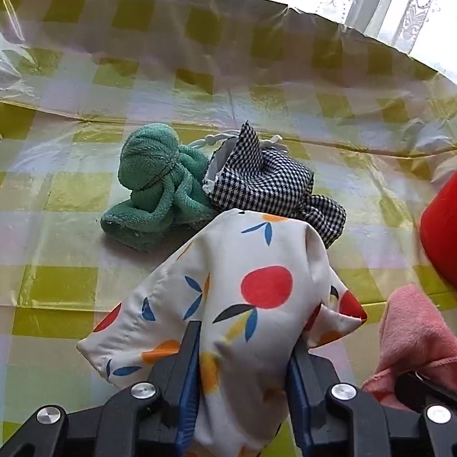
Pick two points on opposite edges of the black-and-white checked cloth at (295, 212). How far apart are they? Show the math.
Physical span ≈ 10.1 cm
Opposite edges: (225, 160), (334, 241)
Apparent span = √((334 - 225)² + (241 - 160)²) = 136 px
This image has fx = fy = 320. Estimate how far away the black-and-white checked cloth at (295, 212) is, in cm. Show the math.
Distance = focal length × physical span / apparent span = 320 × 10.1 / 136 = 23.8 cm
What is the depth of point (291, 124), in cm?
42.6
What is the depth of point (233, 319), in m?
0.099
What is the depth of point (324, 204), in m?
0.246
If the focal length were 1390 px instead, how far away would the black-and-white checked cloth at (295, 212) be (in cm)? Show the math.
Distance = focal length × physical span / apparent span = 1390 × 10.1 / 136 = 103.2 cm
